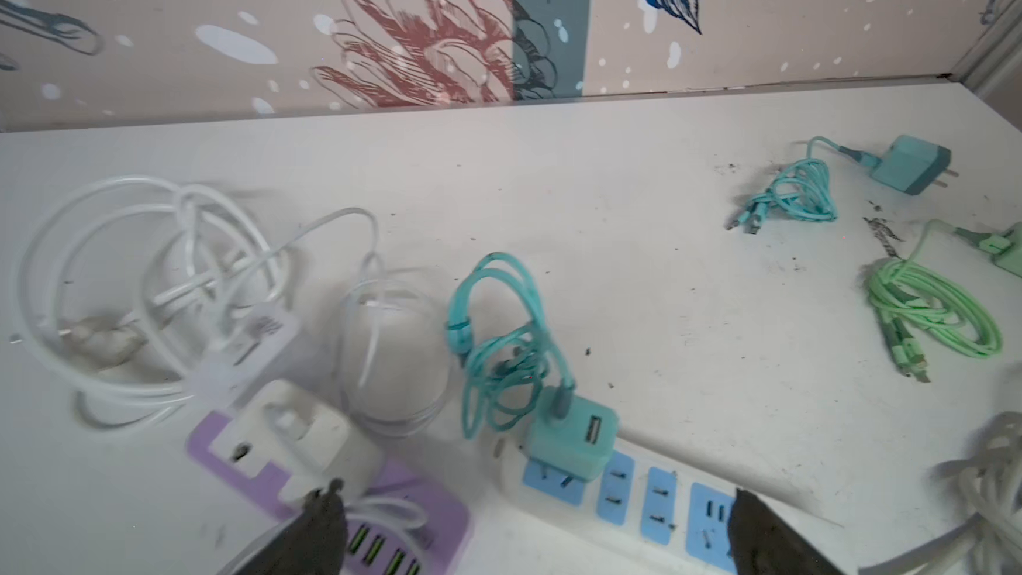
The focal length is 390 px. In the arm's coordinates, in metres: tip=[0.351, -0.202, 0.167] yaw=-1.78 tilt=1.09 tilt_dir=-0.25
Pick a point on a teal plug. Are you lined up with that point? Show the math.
Teal plug: at (569, 440)
Going straight down, the gripper lands at: (513, 553)
Gap right in the image ~ 0.023 m
Gap up in the image ~ 0.038 m
Image right, in the arm's axes = (cos(yaw), sin(yaw)) = (cos(-1.78), sin(-1.78)) = (-0.208, -0.978)
Image up, in the arm's axes = (-sin(yaw), cos(yaw)) = (0.978, -0.208)
Move = gap right * image right + gap up * image up = 0.023 * (-0.208, -0.978) + 0.038 * (0.978, -0.208) = (0.032, -0.030) m
New position = tip + move = (0.351, -0.202) + (0.032, -0.030) = (0.383, -0.232) m
Distance to move = sqrt(0.032**2 + (-0.030)**2) = 0.044 m
Lined up (within 0.02 m)? 0.044 >= 0.02, so no
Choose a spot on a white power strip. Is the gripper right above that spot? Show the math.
White power strip: at (648, 488)
Going straight down, the gripper lands at: (513, 553)
Gap right in the image ~ 0.072 m
Gap up in the image ~ 0.027 m
Image right, in the arm's axes = (cos(yaw), sin(yaw)) = (cos(-1.78), sin(-1.78)) = (-0.208, -0.978)
Image up, in the arm's axes = (-sin(yaw), cos(yaw)) = (0.978, -0.208)
Move = gap right * image right + gap up * image up = 0.072 * (-0.208, -0.978) + 0.027 * (0.978, -0.208) = (0.011, -0.076) m
New position = tip + move = (0.351, -0.202) + (0.011, -0.076) = (0.362, -0.278) m
Distance to move = sqrt(0.011**2 + (-0.076)**2) = 0.077 m
Lined up (within 0.02 m)? 0.077 >= 0.02, so no
